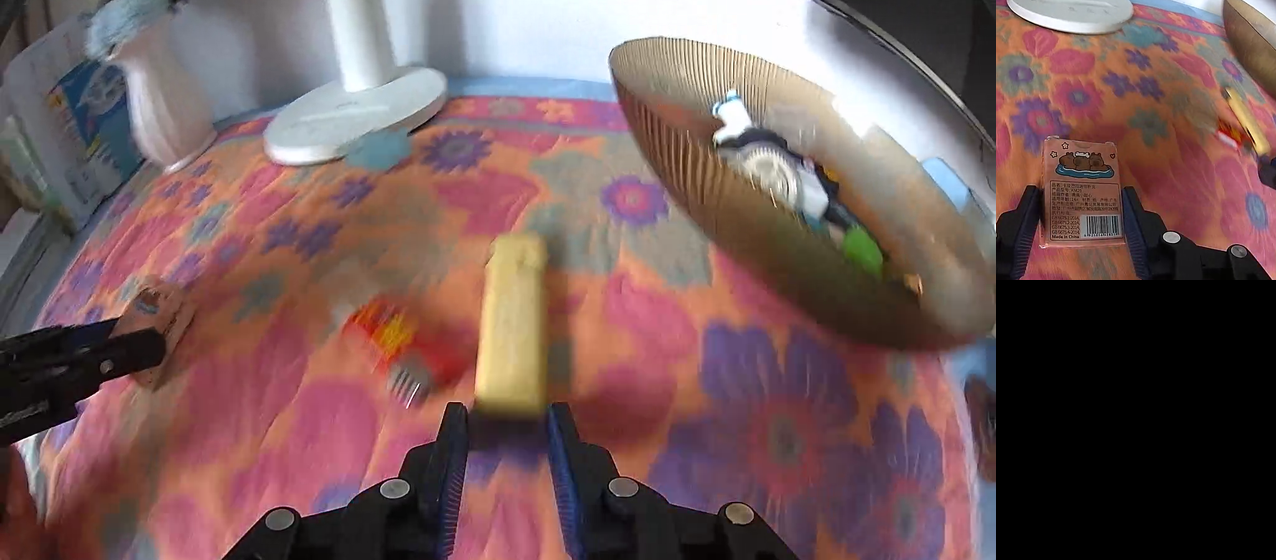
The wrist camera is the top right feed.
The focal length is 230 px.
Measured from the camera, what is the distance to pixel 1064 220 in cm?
10.1

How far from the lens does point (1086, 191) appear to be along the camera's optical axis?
0.11 metres

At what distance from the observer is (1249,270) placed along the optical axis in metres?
0.06

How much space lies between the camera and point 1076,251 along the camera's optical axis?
111mm

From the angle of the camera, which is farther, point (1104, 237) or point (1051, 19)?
point (1051, 19)

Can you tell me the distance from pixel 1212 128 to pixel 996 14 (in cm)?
24.6

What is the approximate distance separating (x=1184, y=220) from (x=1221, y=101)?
148 mm

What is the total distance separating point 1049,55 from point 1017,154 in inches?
3.89

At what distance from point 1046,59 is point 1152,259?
0.17 metres

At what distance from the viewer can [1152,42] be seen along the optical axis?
0.840 ft

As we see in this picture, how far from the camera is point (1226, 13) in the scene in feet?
0.94

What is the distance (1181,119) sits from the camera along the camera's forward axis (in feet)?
0.65

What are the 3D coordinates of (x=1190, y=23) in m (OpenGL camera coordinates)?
(0.098, 0.184, -0.338)

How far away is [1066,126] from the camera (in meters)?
0.15

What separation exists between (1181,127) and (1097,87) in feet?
0.25

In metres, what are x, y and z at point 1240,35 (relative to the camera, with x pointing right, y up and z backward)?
(0.148, 0.134, -0.271)

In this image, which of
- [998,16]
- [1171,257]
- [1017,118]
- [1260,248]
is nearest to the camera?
[1171,257]

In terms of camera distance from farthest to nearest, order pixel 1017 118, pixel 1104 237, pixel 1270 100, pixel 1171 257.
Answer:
pixel 1270 100, pixel 1017 118, pixel 1104 237, pixel 1171 257

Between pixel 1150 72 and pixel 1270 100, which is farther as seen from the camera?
pixel 1270 100

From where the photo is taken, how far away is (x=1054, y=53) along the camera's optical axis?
0.18 metres

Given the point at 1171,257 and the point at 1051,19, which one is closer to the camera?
the point at 1171,257

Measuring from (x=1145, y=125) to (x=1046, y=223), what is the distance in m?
0.11

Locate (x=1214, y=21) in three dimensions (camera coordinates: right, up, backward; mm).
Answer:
(166, 224, -400)
